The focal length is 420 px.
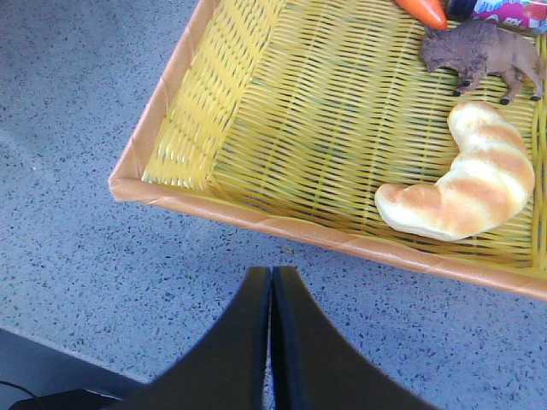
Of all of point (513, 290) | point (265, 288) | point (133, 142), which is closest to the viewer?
point (265, 288)

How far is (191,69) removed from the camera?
26.5cm

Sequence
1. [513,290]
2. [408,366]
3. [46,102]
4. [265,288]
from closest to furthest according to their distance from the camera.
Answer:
1. [265,288]
2. [513,290]
3. [408,366]
4. [46,102]

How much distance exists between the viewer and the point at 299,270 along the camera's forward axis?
0.909 ft

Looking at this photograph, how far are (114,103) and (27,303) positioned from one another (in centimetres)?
16.1

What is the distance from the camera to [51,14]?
374 millimetres

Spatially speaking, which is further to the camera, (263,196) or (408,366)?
(263,196)

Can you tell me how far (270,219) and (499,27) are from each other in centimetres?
26.8

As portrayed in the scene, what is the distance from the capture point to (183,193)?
0.732 feet

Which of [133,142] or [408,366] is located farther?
[408,366]

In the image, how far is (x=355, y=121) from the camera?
0.315 meters

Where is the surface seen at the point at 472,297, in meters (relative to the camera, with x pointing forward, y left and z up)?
(0.268, -0.127, -0.065)

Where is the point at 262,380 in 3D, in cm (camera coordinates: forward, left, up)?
(6.4, 0.1, -2.8)

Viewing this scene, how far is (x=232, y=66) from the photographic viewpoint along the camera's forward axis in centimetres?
30.8

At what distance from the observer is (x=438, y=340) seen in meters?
0.259

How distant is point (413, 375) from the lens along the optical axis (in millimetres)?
251

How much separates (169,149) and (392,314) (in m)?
0.172

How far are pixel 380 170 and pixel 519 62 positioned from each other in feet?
0.447

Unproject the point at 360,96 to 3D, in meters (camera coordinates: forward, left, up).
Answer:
(0.326, -0.069, 0.076)

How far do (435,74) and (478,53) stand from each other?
3.3cm

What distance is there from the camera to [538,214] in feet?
0.900

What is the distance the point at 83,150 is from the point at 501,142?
293mm

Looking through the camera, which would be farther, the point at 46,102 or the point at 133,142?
the point at 46,102
